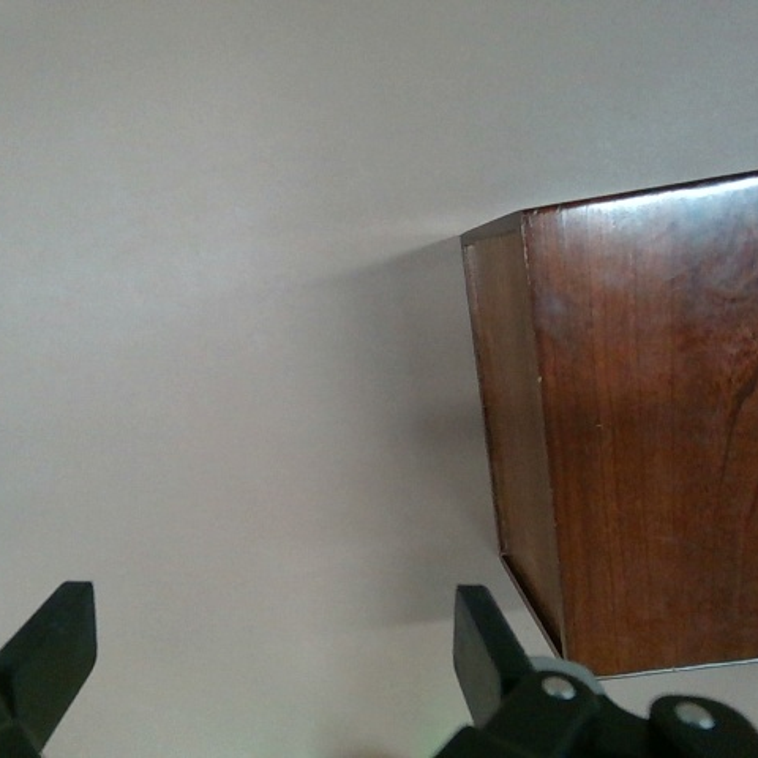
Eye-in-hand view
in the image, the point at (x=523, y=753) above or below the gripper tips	Below
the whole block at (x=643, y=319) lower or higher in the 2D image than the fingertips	Higher
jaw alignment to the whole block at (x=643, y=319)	Right: 9.0 inches and up: 3.3 inches
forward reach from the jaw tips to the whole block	9.8 inches
